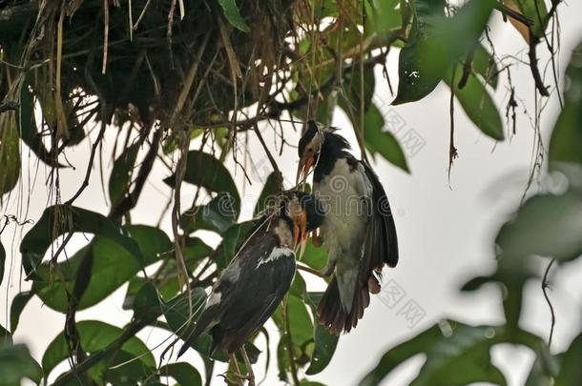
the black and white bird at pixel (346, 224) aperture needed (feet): 0.3
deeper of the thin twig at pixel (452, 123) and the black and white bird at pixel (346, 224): black and white bird
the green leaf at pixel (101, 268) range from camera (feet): 5.5
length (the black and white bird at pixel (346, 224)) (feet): 0.7
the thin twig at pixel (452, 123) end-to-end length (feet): 0.4
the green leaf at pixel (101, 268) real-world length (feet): 0.5
